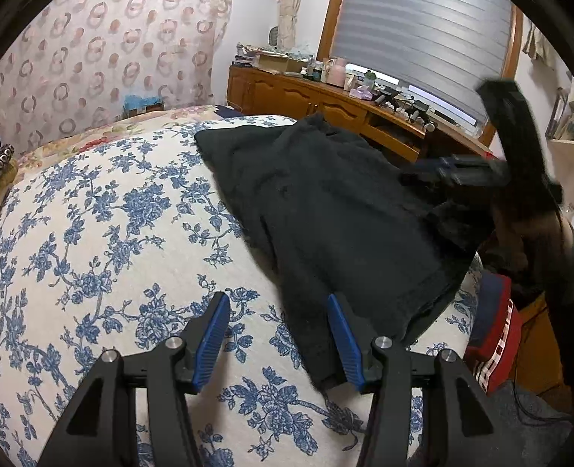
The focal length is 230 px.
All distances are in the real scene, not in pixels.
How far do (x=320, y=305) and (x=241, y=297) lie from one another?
0.190ft

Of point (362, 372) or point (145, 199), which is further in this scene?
point (145, 199)

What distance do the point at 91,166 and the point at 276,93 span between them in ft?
5.426

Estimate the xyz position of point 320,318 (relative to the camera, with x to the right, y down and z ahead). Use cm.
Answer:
(2.1, 5.0, 13.1)

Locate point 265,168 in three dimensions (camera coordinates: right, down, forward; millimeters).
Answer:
(-20, -63, 217)

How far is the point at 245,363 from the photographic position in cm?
12.5

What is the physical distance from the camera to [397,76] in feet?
4.120

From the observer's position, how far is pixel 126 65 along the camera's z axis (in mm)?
1126

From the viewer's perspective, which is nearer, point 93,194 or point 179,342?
point 179,342

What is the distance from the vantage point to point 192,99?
1729 mm

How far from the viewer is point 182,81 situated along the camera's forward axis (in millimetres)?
1554

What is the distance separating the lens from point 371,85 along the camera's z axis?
130.1 cm

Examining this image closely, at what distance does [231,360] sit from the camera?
0.124 m

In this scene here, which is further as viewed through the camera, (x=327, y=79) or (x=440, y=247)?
(x=327, y=79)

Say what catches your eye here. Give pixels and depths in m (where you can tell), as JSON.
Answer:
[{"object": "red patterned bag", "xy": [496, 333]}, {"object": "black garment", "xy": [331, 221], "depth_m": 0.181}, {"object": "wooden dresser", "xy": [320, 96], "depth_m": 1.299}, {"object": "window blind", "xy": [425, 36]}]

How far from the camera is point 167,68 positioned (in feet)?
4.549

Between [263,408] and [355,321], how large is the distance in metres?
0.078

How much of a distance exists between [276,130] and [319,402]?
294mm
